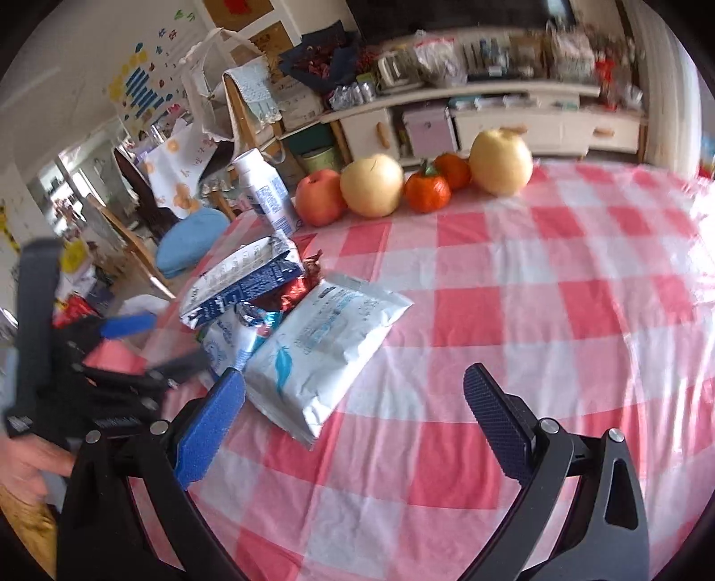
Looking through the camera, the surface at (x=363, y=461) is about 15.4 cm away.
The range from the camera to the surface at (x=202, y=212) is 70.4 cm.
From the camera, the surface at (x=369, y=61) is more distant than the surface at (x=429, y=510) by 92.8 cm.
